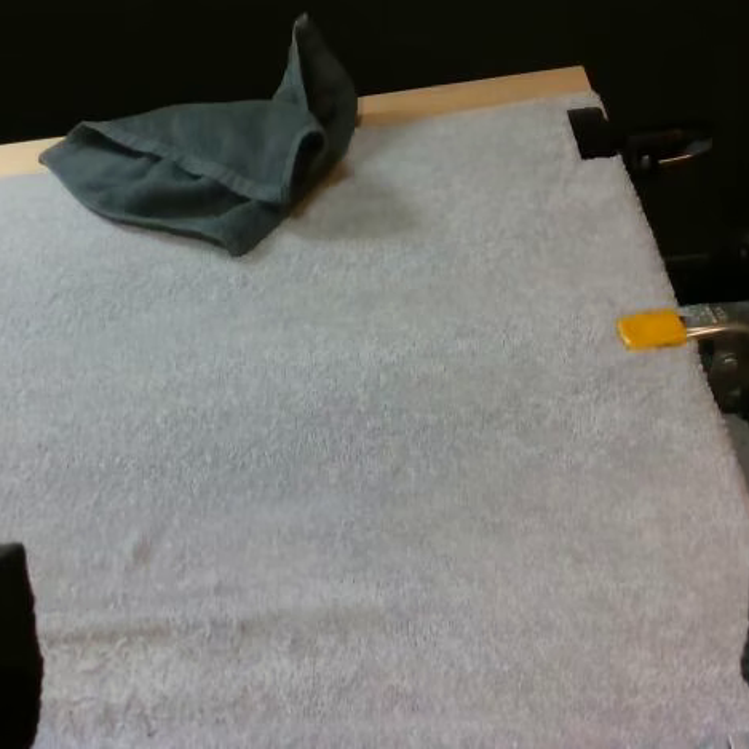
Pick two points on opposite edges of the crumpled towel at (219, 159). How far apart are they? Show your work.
True size: about 21.6 cm
Edge pixels: (102, 218), (355, 93)
Apparent size = sqrt((355 - 102)^2 + (218 - 93)^2) = 282 px
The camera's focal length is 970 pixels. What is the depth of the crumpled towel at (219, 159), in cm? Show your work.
Depth = focal length * true size / apparent size = 970 * 21.6 / 282 = 74.3 cm
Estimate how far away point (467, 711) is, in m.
0.409
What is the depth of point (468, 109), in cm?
75.2
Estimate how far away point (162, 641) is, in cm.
45.6
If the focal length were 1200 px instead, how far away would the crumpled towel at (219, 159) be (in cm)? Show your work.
Depth = focal length * true size / apparent size = 1200 * 21.6 / 282 = 91.9 cm
